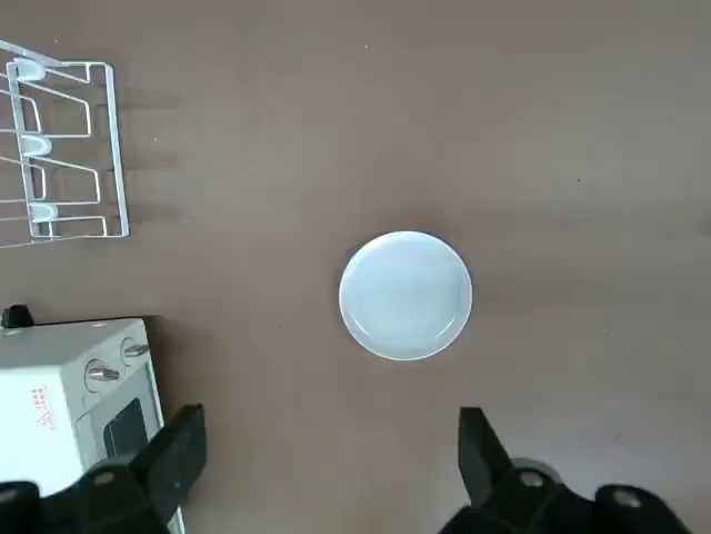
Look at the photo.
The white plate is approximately 7.3in in width.
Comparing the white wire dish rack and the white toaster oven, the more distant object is the white wire dish rack.
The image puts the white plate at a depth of 24.2in.
